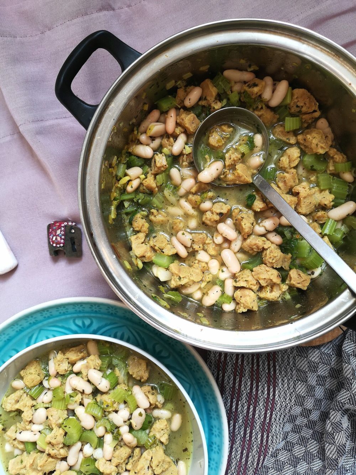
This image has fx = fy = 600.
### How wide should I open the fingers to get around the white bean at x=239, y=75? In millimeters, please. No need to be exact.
9

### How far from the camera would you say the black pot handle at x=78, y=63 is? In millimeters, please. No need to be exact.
428

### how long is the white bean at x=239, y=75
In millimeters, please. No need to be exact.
26

